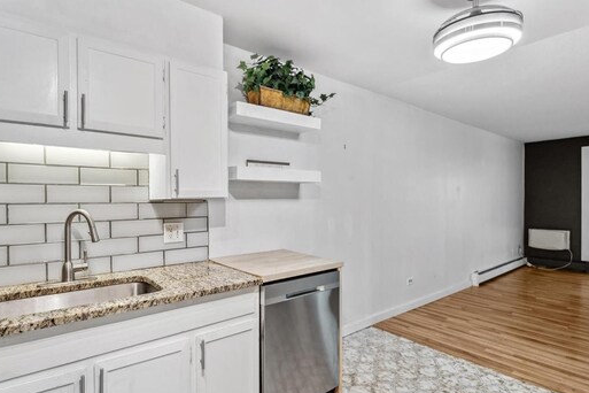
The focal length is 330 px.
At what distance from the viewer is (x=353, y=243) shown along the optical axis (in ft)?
10.9

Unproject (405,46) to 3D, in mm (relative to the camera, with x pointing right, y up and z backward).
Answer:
(819, 1108, -2564)

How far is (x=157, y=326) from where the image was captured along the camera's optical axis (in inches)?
56.7

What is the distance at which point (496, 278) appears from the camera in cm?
557

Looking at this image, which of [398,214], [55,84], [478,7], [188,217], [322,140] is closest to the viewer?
[55,84]

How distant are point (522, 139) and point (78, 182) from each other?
725 cm

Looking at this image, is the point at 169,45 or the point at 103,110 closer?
the point at 103,110

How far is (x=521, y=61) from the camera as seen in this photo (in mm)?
2880

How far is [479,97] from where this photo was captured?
379cm

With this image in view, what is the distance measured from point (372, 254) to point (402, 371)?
3.97ft

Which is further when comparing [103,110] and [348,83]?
[348,83]

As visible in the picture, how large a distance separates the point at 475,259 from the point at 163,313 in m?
5.10

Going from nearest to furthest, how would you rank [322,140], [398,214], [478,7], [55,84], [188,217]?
[55,84], [478,7], [188,217], [322,140], [398,214]

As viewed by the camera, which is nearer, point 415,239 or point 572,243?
point 415,239

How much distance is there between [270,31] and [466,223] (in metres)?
4.14

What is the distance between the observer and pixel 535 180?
22.2 ft

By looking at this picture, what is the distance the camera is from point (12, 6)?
1.40 metres

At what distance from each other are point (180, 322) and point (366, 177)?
247cm

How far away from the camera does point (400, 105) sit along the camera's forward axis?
390cm

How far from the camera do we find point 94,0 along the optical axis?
1617 mm

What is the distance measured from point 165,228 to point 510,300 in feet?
14.6

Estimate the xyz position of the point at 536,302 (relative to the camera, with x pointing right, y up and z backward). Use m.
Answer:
(3.07, -1.36, -4.36)

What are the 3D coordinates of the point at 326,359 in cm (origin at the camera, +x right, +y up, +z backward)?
(20, -103, -209)
